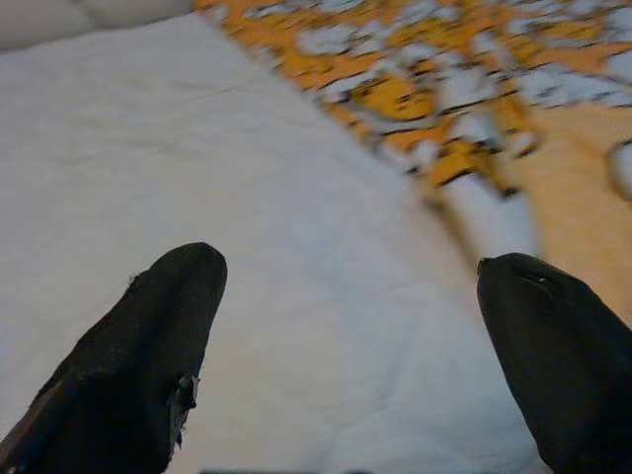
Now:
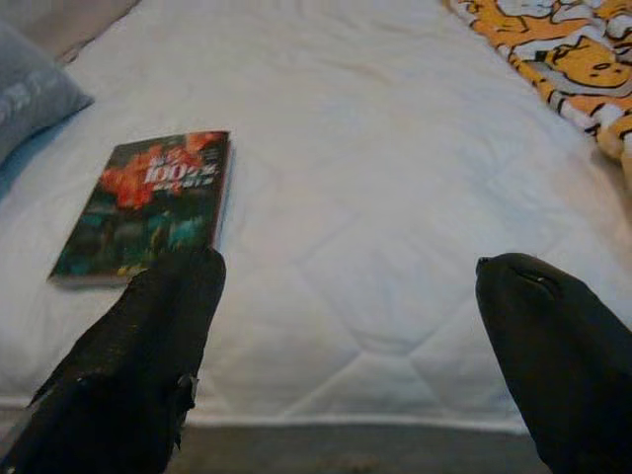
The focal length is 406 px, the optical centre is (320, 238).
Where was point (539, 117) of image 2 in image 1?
[361, 165]
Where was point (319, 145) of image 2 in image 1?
[109, 264]
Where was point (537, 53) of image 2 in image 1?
[343, 93]
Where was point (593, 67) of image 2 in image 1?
[397, 100]
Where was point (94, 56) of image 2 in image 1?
out of view
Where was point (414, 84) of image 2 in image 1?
[221, 151]
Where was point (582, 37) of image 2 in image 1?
[379, 70]
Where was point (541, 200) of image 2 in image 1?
[383, 273]
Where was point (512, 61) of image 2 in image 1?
[321, 105]
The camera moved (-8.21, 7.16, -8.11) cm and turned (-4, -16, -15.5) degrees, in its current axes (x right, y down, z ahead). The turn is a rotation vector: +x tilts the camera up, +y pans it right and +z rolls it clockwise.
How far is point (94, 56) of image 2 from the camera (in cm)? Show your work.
Match in image 1: out of view, so can't triangulate
Depth by eye ≈ 75.7 cm
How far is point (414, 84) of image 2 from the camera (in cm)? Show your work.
Match in image 1: (221, 151)
Lens distortion: small
With the camera's turn undone = (221, 151) rotated by (4, 16, 15.5) degrees = (365, 115)
Shift in x = 365 - 414 = -49 px
Pixels from centre = 365 - 320 = 45 px
Depth = (focal length * move right - pixels from centre * move ahead) / shift = (406 * (-8.21) - 45 * (-8.11)) / (-49) = (-3333.26 - (-364.95)) / (-49) = -2968.31 / (-49) = 60.6 cm
